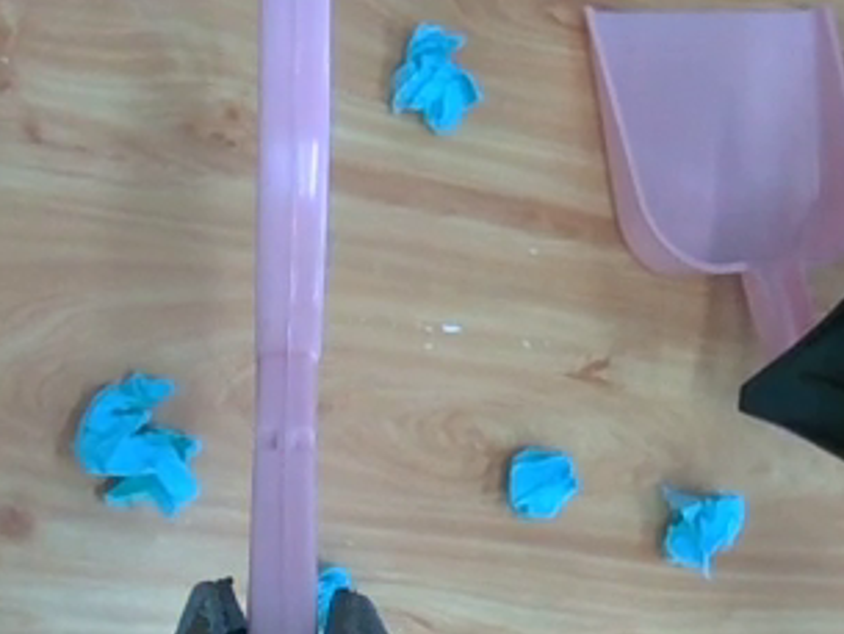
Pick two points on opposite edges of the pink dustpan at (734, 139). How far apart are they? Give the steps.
True size ≈ 15.7 cm
Endpoints: (716, 11), (764, 342)
Apparent size = √((764 − 716)² + (342 − 11)²) = 334 px
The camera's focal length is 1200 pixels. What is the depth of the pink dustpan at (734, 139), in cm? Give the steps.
Depth = focal length × true size ÷ apparent size = 1200 × 15.7 ÷ 334 = 56.4 cm
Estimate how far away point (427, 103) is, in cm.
47.8
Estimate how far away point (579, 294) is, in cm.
53.1
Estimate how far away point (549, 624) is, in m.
0.529
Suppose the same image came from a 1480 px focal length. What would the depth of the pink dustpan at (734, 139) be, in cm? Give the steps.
Depth = focal length × true size ÷ apparent size = 1480 × 15.7 ÷ 334 = 69.6 cm
